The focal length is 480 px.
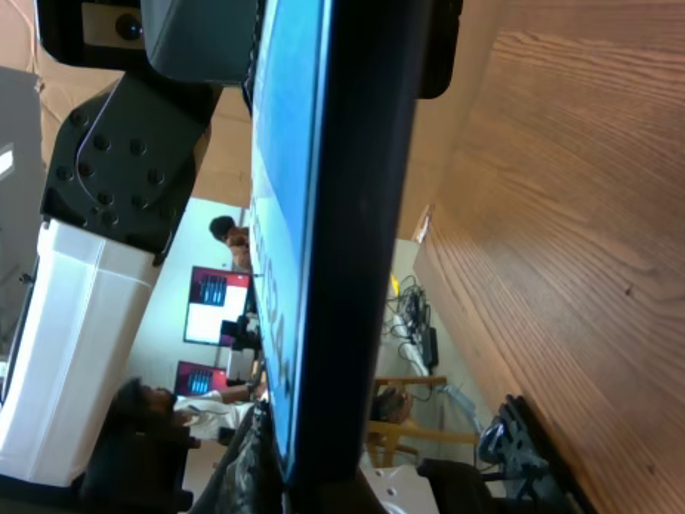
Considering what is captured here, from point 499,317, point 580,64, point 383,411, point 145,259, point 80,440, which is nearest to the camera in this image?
point 145,259

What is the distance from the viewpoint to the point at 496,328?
627 mm

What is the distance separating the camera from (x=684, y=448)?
37.3cm

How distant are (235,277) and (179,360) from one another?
1096 millimetres

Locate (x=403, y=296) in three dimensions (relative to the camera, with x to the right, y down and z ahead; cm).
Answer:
(34.3, 23.0, 279.9)

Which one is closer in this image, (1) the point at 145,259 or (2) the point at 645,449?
(1) the point at 145,259

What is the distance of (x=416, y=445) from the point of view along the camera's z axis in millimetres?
2224

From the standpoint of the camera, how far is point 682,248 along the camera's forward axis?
0.40 m

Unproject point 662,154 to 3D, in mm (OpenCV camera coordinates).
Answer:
(274, -88, 433)

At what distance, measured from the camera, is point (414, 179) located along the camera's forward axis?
86.9cm

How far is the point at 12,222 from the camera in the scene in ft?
11.16

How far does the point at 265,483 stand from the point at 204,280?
2885mm

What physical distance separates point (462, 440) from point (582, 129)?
1745 millimetres

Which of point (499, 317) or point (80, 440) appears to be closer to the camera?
point (80, 440)

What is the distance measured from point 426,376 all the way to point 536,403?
1843 mm

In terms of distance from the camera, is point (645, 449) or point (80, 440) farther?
point (645, 449)

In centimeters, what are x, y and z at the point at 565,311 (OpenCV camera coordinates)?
(22.9, 5.7, 51.4)

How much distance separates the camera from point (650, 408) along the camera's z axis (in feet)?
1.33

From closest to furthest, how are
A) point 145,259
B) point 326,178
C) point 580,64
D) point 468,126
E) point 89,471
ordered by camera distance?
point 326,178 < point 145,259 < point 89,471 < point 580,64 < point 468,126

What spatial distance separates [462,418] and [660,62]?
6.133 ft

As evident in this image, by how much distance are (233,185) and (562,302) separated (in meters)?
0.53

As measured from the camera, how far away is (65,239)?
0.676 feet

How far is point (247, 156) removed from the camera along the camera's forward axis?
79.3cm
